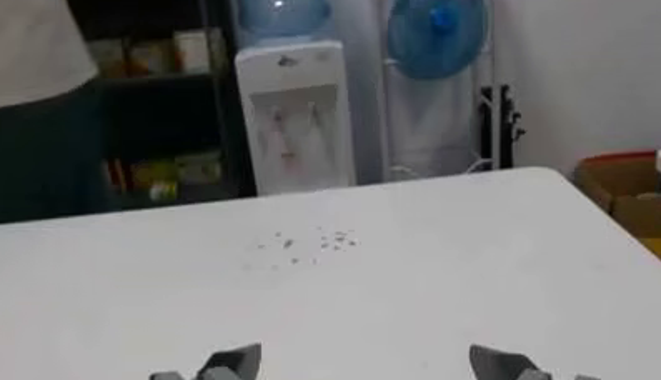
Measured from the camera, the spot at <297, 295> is 49 cm away.
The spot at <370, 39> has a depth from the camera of 187 cm.
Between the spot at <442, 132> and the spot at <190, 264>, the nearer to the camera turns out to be the spot at <190, 264>.
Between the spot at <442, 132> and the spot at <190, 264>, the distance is 155 cm.
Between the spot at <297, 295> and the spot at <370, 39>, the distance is 151 cm.
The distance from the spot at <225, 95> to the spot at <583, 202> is 147 cm.
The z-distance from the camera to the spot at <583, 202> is 60 cm.
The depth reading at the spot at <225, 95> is 188 cm.
